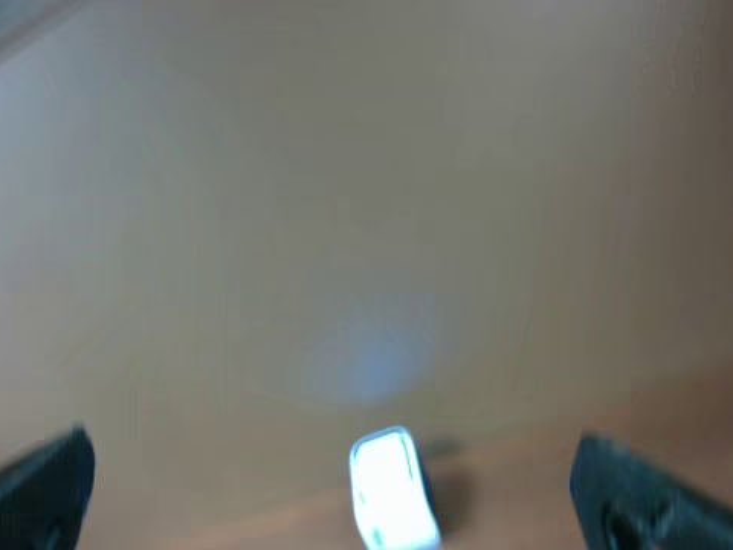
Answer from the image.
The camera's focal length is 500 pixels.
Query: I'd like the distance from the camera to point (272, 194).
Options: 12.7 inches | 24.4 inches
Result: 24.4 inches
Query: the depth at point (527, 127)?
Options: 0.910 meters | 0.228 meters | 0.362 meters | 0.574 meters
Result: 0.574 meters
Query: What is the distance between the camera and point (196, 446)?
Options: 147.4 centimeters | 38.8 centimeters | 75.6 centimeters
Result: 75.6 centimeters
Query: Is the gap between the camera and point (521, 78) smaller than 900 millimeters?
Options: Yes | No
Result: Yes
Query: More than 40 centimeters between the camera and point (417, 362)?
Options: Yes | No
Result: Yes
